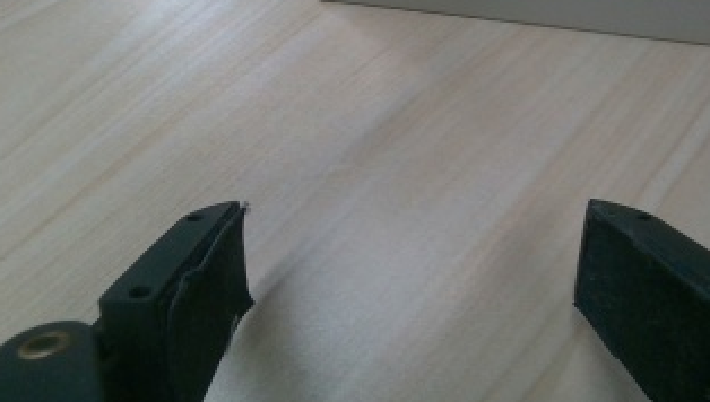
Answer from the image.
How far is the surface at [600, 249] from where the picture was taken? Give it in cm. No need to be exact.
9 centimetres

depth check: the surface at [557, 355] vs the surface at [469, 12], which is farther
the surface at [469, 12]

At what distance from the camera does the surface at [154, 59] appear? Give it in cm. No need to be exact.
15 centimetres

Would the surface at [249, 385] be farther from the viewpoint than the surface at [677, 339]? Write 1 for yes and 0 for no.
1

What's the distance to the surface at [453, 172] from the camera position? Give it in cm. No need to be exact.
13 centimetres

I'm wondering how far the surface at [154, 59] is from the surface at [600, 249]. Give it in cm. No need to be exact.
13 centimetres

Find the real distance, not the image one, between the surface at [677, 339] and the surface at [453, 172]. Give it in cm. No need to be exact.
7 centimetres

